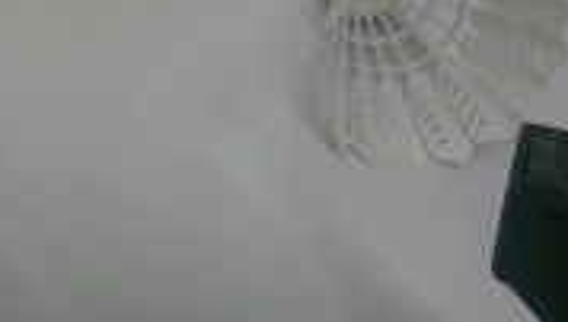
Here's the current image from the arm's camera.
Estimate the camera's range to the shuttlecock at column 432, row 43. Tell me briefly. Close to 0.228 metres.
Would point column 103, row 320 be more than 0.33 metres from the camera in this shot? nope
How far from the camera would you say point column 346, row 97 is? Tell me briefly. About 0.211 metres.
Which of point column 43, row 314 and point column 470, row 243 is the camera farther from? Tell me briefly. Farther: point column 470, row 243
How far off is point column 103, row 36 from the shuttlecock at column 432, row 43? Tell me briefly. approx 0.102 metres
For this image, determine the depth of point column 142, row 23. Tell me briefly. Roughly 0.208 metres from the viewpoint.
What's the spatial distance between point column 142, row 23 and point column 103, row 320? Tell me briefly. My estimate is 0.097 metres.
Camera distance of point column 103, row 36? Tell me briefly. I'd say 0.200 metres.
